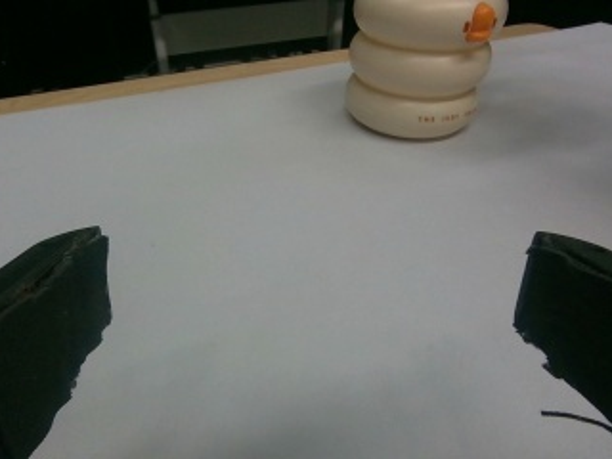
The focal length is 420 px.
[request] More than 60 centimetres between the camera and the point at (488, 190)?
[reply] no
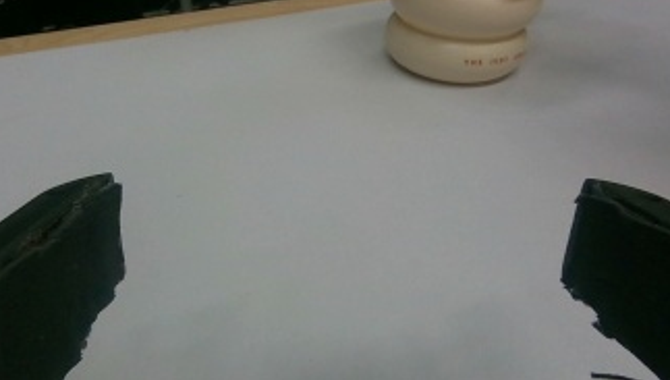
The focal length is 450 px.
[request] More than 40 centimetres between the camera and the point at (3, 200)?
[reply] no
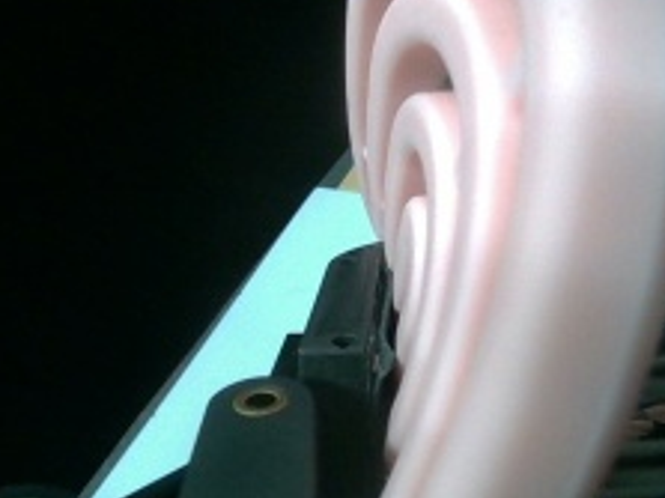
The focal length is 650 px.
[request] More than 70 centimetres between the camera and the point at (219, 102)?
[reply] yes
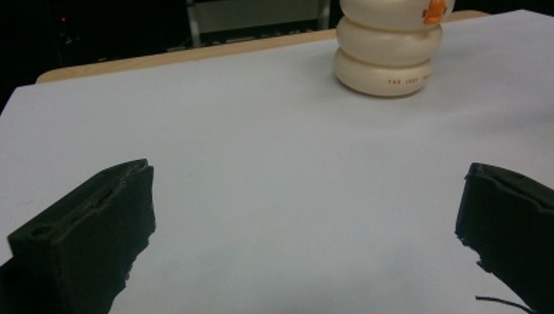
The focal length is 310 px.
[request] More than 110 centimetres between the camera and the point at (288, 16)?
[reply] yes
